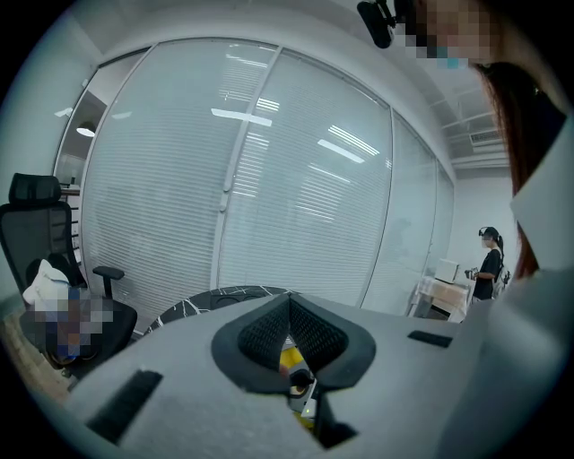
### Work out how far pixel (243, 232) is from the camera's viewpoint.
approx. 65.1 cm

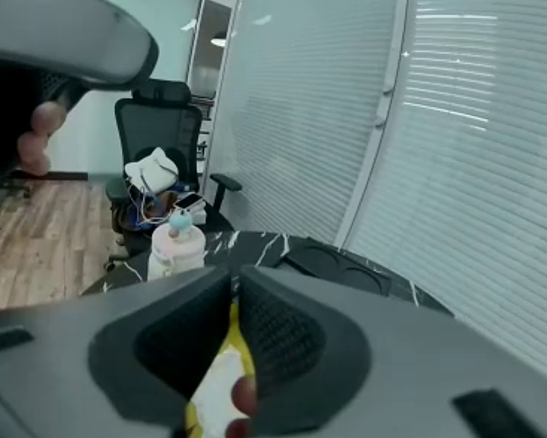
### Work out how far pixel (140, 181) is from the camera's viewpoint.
approx. 90.8 cm

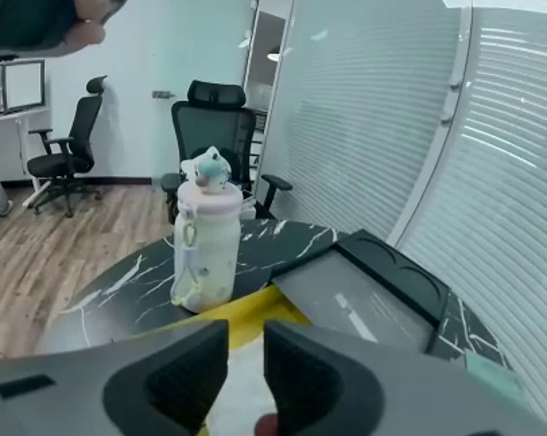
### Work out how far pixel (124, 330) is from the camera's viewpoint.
approx. 18.4 cm

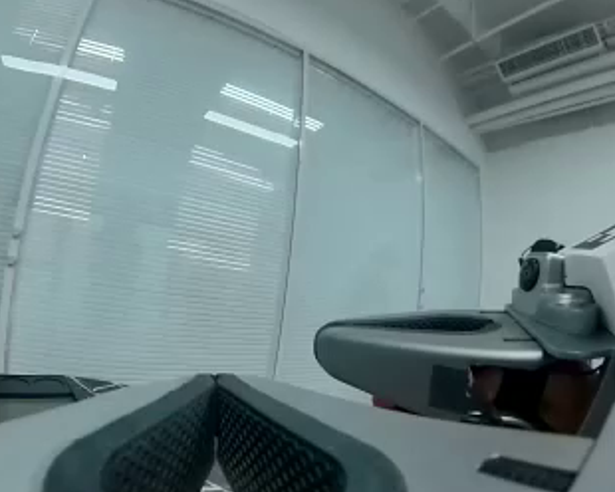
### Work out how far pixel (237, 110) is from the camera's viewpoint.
approx. 118.2 cm

